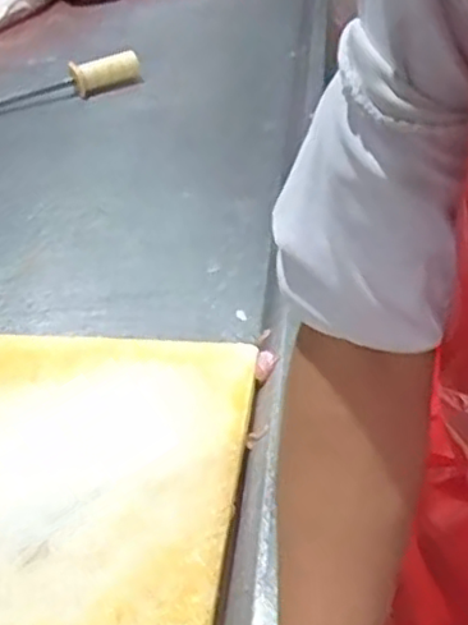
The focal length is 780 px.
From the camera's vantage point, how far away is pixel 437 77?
0.287 metres

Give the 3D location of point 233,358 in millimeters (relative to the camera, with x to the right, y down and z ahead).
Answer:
(-1, 45, 742)

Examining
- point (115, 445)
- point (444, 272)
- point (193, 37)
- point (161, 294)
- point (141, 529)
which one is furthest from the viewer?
point (193, 37)

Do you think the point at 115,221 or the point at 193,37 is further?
the point at 193,37

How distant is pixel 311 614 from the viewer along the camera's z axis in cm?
36.2

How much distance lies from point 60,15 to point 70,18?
0.066 ft

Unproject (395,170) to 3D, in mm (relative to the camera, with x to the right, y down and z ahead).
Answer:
(62, -53, 309)

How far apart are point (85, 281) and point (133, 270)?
57 mm

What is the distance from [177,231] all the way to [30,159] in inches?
11.34

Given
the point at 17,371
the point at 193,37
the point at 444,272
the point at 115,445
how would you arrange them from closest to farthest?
the point at 444,272, the point at 115,445, the point at 17,371, the point at 193,37

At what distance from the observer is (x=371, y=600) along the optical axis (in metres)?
0.367

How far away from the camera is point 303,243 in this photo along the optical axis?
35.3 cm

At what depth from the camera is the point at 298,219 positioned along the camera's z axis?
13.87 inches

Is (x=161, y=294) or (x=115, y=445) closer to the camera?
(x=115, y=445)

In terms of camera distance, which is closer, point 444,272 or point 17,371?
point 444,272

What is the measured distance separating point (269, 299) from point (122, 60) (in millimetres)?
650

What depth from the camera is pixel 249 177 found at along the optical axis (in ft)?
3.518

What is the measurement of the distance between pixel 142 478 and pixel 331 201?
376mm

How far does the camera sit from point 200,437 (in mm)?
667

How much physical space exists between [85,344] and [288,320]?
20.6cm

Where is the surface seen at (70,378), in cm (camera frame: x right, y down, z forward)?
(-15.7, 6.5, 74.7)

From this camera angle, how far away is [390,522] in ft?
1.239

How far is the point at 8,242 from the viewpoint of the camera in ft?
3.192
